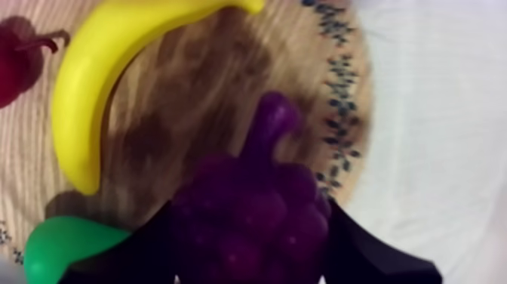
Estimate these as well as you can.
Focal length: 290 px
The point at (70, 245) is 4.4 cm above the table.
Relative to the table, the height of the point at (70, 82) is 3.5 cm.
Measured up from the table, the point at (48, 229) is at 3.7 cm.
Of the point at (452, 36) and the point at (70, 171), the point at (452, 36) is lower.
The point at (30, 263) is 5.2 cm above the table.
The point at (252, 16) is 0.0 cm above the table.
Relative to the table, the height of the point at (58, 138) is 3.3 cm.
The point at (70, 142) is 3.2 cm above the table.
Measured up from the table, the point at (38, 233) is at 3.9 cm.
